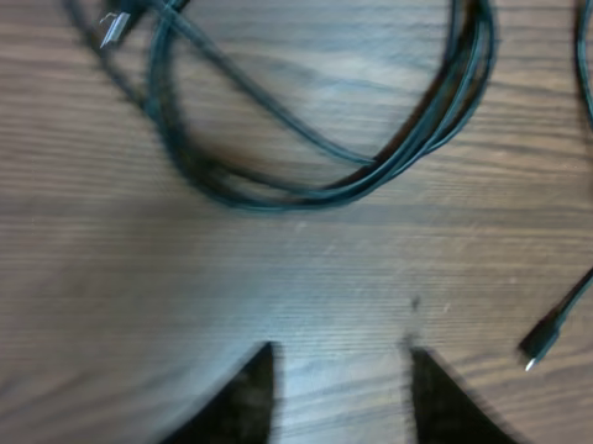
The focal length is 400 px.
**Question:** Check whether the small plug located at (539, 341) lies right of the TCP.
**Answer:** Yes.

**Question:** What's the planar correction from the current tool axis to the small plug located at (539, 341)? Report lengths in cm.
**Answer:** The alignment correction needed for the small plug located at (539, 341) in the gripper frame is 11.9 centimetres to the right and 10.4 centimetres down.

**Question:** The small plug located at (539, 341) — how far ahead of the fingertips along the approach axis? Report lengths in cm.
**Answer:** In the pointing direction, the distance still to close between the jaws and the small plug located at (539, 341) is 12.1 centimetres.

